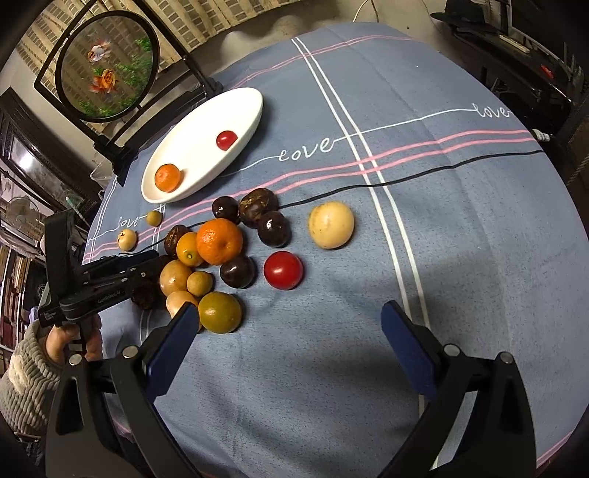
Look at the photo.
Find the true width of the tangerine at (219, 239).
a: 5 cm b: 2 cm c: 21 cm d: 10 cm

a

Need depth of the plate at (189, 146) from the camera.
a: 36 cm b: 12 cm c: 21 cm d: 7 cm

a

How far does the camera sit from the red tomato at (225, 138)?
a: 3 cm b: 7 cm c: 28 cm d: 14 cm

c

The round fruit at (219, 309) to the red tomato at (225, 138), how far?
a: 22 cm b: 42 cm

a

